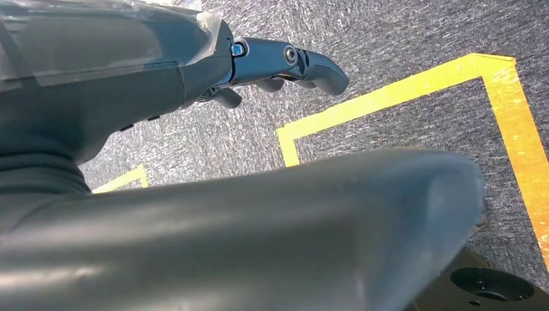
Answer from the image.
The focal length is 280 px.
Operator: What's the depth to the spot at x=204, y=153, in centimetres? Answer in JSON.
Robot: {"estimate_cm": 71.1}
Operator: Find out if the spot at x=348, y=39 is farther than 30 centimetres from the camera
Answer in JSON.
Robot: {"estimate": true}
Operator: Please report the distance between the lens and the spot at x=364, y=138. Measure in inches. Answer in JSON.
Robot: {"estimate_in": 19.1}
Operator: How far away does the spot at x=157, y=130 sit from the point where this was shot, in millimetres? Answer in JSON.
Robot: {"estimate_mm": 813}
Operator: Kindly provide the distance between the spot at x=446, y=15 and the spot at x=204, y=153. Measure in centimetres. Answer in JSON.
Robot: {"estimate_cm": 56.4}
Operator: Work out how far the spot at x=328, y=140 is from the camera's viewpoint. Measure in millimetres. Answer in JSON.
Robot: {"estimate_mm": 521}
